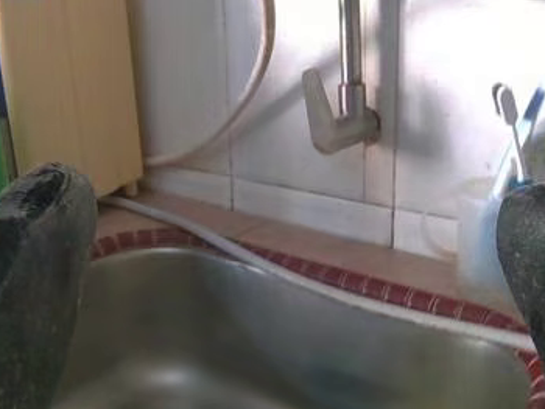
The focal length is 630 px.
### Depth of the spot at pixel (279, 178) from the viewer, in cm?
61.8 centimeters

### The spot at pixel (276, 47): more than 110 centimeters from the lens or not? Reply YES or NO.
NO

### How far is the spot at pixel (279, 178) from the spot at pixel (276, 47), in cm?
12.7 centimeters

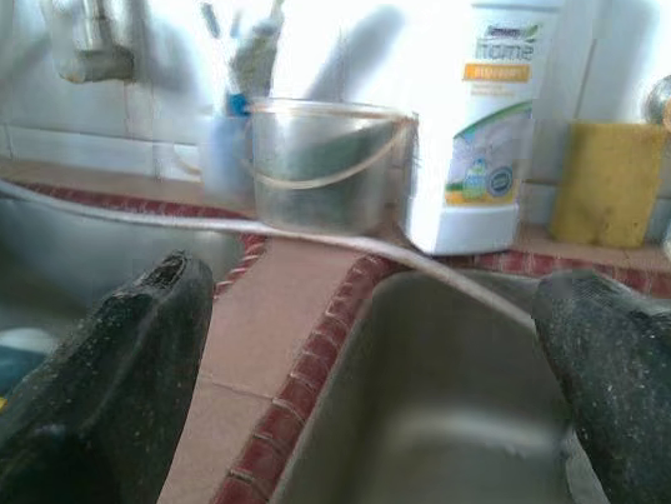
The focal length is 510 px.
### Depth of the spot at pixel (121, 405) from the viewer, in cm?
6.1 centimeters

### The spot at pixel (562, 136): more than 55 centimeters from the lens or not? Reply YES or NO.
NO

### How far is the spot at pixel (562, 136) from the spot at pixel (13, 10), in cm?
52.0 centimeters

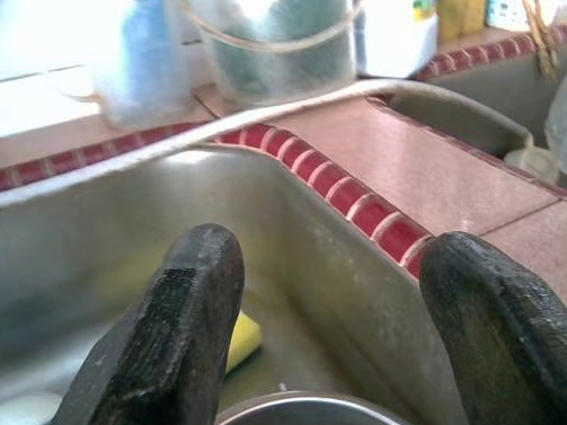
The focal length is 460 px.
### Depth of the spot at pixel (443, 69) from the viewer, in cm?
37.1 centimeters

### The spot at pixel (49, 201): more than 20 centimeters from the lens or not? Reply YES or NO.
YES

### How far is the spot at pixel (248, 55) from the spot at pixel (200, 145), in cm?
6.5 centimeters

